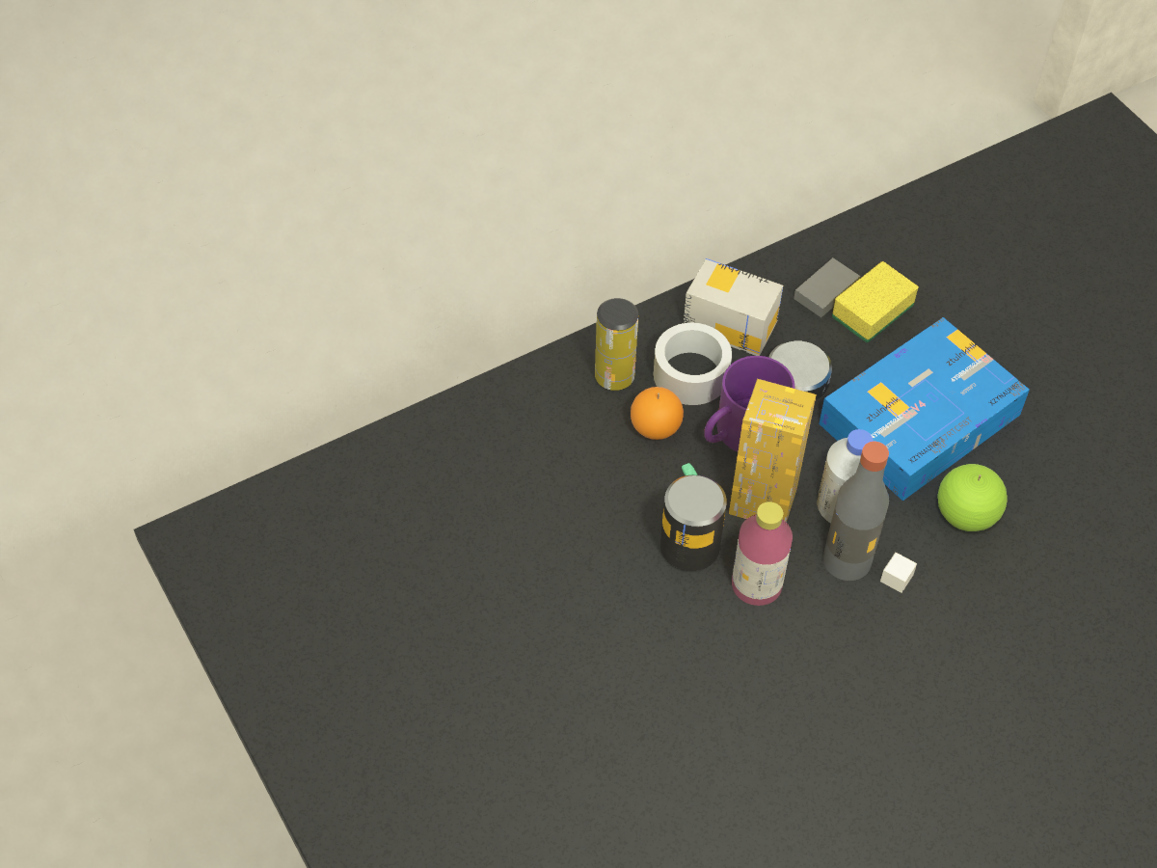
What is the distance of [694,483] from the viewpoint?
6.837 feet

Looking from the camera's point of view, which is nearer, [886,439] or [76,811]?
[886,439]

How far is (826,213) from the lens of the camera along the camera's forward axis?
11.809 ft

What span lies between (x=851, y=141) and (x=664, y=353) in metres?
1.59

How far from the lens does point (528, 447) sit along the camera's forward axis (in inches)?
88.48

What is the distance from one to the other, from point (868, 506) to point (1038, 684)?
300mm

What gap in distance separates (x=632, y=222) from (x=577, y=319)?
0.933ft

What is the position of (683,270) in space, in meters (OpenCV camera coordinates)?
(0.211, -0.329, 3.503)

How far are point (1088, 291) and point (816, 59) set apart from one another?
1601mm

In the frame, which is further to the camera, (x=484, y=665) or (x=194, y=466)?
(x=194, y=466)

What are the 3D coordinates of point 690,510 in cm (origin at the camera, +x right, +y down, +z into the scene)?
(13.3, 9.1, 206.1)

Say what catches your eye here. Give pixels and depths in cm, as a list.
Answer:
- can [805, 366]: 228.7 cm
- block [898, 572]: 211.0 cm

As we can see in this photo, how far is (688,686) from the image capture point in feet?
6.72

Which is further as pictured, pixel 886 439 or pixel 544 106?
pixel 544 106

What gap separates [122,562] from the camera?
3.08m

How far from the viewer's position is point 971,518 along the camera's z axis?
2.13 meters

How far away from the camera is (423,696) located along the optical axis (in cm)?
203.5

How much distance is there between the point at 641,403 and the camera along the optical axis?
2.22 meters
